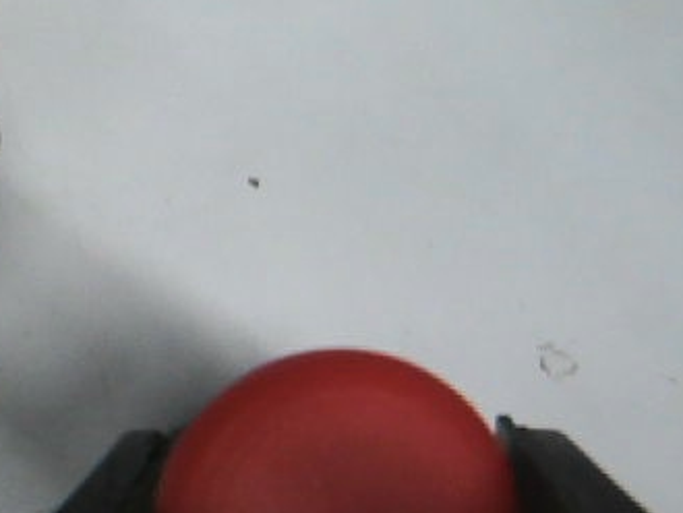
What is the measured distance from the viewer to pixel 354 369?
109mm

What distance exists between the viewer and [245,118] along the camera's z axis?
178 millimetres

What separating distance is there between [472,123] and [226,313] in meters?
0.062

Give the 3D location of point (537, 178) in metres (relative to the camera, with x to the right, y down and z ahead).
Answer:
(0.039, -0.015, 0.202)

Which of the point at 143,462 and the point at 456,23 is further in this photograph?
the point at 456,23

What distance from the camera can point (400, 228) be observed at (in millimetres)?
189

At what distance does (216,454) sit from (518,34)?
0.128 m

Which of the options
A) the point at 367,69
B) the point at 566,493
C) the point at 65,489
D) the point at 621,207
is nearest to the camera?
the point at 566,493

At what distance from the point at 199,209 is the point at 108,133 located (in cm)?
2.0

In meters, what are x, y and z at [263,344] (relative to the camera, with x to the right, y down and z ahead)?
(-0.014, 0.015, 0.176)

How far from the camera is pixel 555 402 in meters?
0.199

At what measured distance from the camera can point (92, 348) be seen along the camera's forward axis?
164 mm

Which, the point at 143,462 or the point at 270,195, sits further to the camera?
the point at 270,195

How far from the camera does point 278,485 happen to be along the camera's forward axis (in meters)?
0.101

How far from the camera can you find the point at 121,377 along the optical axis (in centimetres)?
16.6

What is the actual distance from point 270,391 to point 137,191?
0.239 feet

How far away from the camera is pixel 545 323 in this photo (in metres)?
0.199

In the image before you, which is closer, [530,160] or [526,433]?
[526,433]

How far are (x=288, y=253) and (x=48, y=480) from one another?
5.5cm

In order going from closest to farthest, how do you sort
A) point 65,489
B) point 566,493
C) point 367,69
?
1. point 566,493
2. point 65,489
3. point 367,69

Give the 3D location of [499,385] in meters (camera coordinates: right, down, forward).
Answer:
(0.030, 0.025, 0.194)

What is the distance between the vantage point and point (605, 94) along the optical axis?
0.688 feet
